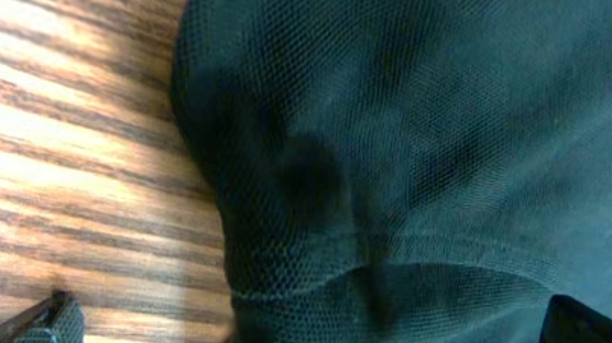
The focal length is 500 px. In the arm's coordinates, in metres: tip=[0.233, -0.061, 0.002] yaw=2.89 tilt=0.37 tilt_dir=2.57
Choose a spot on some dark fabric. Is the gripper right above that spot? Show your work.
Dark fabric: pixel (465, 99)
Spot straight below the gripper: (282, 256)
Error right in the image ≈ 0.040 m
Error up in the image ≈ 0.033 m
Image right, in the arm's axes = (cos(yaw), sin(yaw)) = (cos(2.89), sin(2.89)) = (-0.969, 0.249)
Image up, in the arm's axes = (-sin(yaw), cos(yaw)) = (-0.249, -0.969)
Move = error right × image right + error up × image up = 0.040 × (-0.969, 0.249) + 0.033 × (-0.249, -0.969) = (-0.047, -0.022) m
Target = tip + move = (0.233, -0.061) + (-0.047, -0.022) = (0.186, -0.083) m
Length of the move = √((-0.047)² + (-0.022)²) = 0.052 m
Lined up (within 0.02 m)? 0.052 ≥ 0.02, so no
